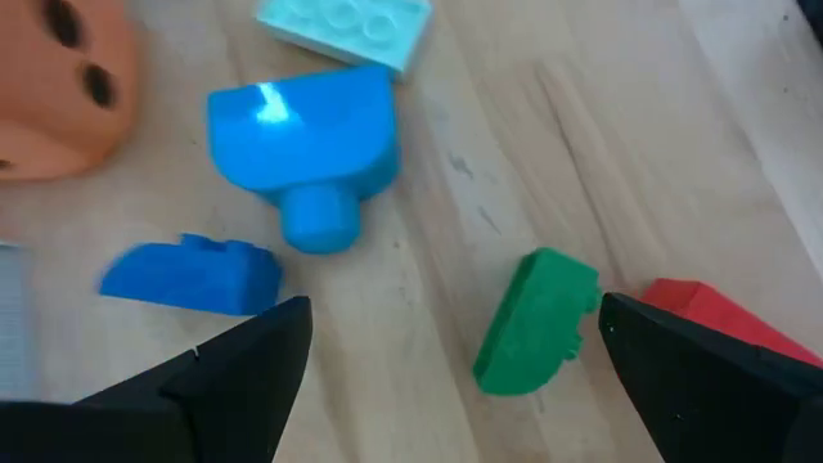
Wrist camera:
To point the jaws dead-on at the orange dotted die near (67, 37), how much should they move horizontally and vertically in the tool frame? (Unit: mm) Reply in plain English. In gripper coordinates, pointing the fingers straight at the orange dotted die near (67, 37) calls for a shift of 129mm to the left and 71mm up.
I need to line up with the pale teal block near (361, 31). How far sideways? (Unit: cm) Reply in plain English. To line the gripper up with the pale teal block near (361, 31), it needs to move 3.1cm to the left.
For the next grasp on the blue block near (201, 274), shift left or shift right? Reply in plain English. To line up with the blue block near (201, 274), the gripper must shift left.
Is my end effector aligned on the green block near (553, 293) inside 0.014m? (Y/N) N
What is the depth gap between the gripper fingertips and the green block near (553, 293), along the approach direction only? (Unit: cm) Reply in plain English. Depth-wise, along the approach, the green block near (553, 293) lies in front of the fingers by 1.4cm.
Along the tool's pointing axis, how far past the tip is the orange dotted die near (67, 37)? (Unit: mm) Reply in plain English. Counting only the direction the gripper points, the orange dotted die near (67, 37) is ahead of the jaw tips by 59mm.
